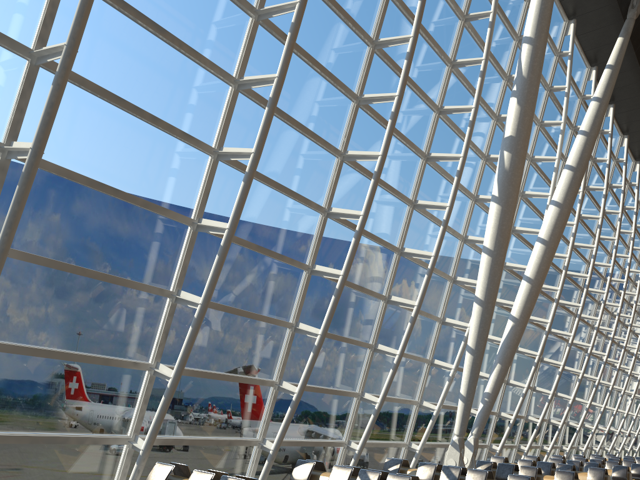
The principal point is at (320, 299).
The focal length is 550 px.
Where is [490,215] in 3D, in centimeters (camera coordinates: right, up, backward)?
(379, 187, -1226)

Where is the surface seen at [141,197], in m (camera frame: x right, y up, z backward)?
(-2.46, 1.41, -7.61)

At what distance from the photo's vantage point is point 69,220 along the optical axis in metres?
6.94

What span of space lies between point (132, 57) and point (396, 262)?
7.04 metres

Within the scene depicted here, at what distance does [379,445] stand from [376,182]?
21.6 ft

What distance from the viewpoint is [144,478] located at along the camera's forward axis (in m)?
8.49

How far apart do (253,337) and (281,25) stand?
5.16 m

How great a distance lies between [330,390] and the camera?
37.4 feet

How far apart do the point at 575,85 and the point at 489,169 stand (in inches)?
241

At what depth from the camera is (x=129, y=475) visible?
8.28m

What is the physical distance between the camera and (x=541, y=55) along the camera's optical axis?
11.7m

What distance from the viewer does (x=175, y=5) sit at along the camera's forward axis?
7465mm

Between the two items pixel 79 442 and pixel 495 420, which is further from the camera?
pixel 495 420

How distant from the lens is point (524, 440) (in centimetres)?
2096

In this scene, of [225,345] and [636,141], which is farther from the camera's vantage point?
[636,141]

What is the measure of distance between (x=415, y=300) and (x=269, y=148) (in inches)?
230

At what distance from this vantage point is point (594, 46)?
1790cm

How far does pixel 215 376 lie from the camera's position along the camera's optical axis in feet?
29.7

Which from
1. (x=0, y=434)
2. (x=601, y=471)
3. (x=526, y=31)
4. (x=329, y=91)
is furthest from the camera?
(x=601, y=471)

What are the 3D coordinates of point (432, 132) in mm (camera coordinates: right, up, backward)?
(2553, 3794, -12469)

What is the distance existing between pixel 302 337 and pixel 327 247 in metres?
1.80

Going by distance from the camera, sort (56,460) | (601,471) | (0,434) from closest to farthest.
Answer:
(0,434) → (56,460) → (601,471)
